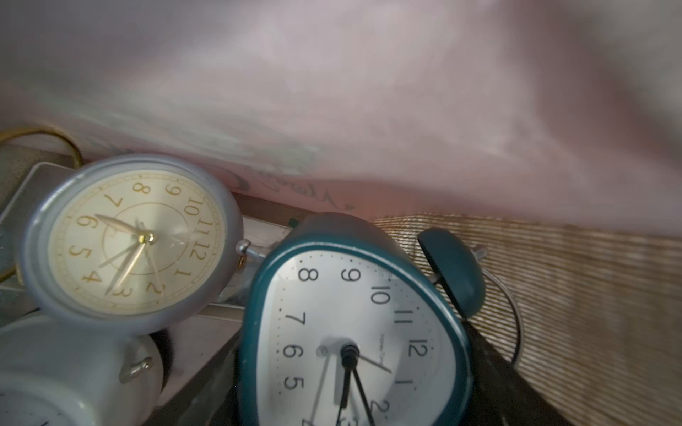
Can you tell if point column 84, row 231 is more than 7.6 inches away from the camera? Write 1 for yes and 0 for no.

0

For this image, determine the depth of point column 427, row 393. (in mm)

75

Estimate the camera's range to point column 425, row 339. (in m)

0.076

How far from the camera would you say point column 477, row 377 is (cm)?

7.5

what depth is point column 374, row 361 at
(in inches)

3.0

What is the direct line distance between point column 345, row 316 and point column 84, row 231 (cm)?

12.4

